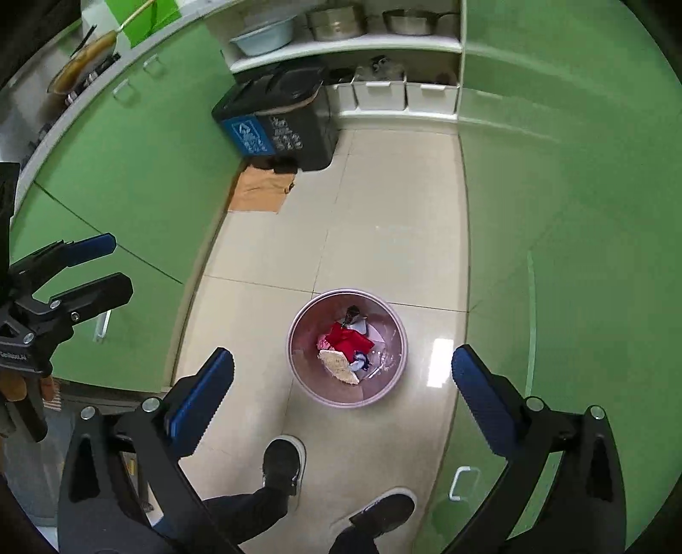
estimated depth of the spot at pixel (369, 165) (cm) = 94.4
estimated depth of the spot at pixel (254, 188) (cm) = 100.3
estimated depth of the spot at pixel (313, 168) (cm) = 97.8
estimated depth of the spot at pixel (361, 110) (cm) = 95.3
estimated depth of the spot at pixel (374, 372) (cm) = 56.0
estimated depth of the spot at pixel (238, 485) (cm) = 59.6
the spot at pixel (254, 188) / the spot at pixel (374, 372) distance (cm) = 85.0
